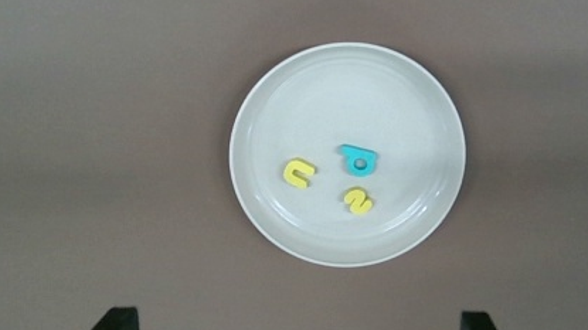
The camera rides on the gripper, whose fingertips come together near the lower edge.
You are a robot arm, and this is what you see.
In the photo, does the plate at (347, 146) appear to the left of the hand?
No.

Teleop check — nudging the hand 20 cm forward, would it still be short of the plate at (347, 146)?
Yes.

